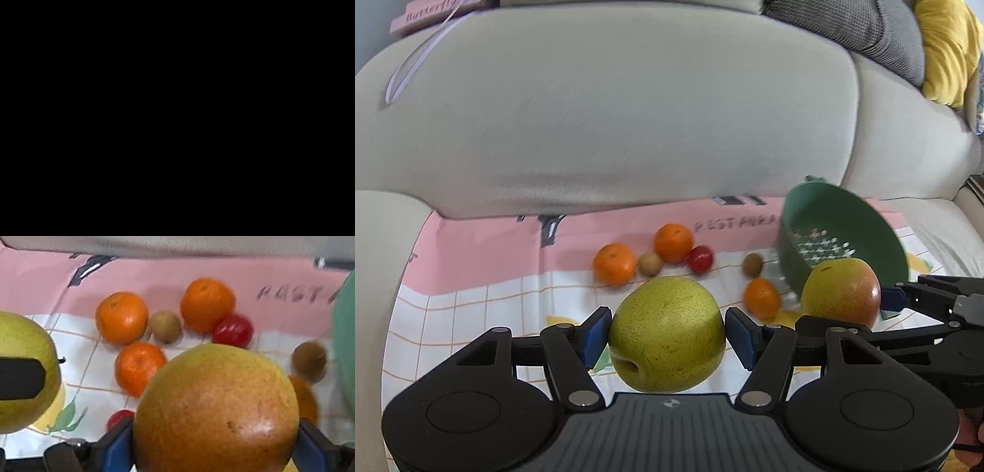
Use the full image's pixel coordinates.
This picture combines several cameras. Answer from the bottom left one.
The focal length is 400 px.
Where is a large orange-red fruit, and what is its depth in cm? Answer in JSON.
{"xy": [216, 429], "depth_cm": 10.7}
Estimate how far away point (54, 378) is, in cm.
17.8
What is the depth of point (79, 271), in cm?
41.9
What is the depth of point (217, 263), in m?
0.417
